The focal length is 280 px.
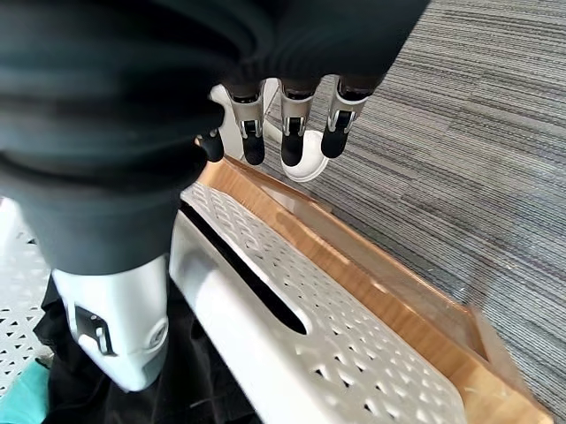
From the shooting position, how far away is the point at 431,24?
595 millimetres

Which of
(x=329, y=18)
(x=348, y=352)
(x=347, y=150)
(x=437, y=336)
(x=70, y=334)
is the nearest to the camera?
(x=329, y=18)

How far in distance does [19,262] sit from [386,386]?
0.846ft

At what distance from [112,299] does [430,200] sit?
0.59 m

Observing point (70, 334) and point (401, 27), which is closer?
point (401, 27)

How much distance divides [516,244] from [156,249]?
58.3cm

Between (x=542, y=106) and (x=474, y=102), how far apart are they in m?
0.10

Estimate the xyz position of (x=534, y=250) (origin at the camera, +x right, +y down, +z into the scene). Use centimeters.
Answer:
(42.4, 4.0, 44.5)

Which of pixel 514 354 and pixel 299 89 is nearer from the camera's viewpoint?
pixel 299 89

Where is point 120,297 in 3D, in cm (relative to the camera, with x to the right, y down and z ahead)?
(-3.8, 1.8, 7.2)

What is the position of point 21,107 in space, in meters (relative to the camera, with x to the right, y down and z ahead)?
(-0.038, -0.018, 0.043)

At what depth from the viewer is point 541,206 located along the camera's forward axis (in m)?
0.45

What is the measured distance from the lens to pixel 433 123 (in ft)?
1.84

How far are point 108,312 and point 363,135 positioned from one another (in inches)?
26.11

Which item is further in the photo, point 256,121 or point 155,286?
point 256,121

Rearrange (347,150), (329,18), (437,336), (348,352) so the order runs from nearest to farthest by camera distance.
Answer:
(329,18) → (348,352) → (437,336) → (347,150)

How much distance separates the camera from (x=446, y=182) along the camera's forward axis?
532 millimetres

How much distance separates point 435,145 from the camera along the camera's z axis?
553mm

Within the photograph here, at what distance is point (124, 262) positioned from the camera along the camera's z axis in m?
0.07

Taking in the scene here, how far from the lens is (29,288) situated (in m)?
0.22

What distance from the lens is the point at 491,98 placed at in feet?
1.68

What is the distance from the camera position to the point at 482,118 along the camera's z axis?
0.52 metres

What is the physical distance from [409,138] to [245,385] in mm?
628
